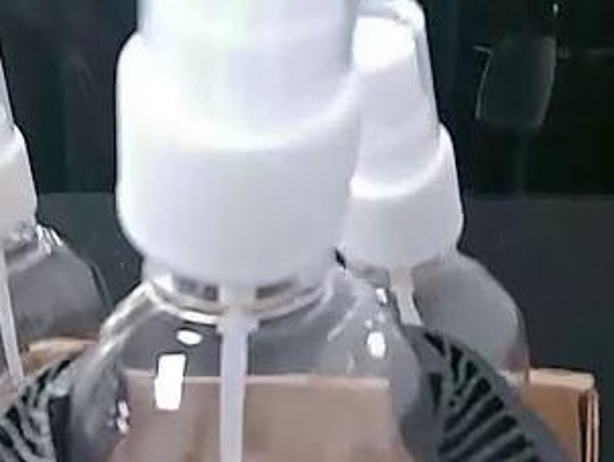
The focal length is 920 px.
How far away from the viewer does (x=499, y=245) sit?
342 millimetres

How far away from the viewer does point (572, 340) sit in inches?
11.30

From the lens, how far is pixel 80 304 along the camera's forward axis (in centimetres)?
21.5

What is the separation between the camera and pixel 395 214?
0.14m

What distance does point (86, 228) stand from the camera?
42.6cm

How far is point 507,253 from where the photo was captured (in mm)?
336

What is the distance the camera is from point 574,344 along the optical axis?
285mm

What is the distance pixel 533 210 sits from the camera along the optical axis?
0.36 m

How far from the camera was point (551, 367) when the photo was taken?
27.9 cm
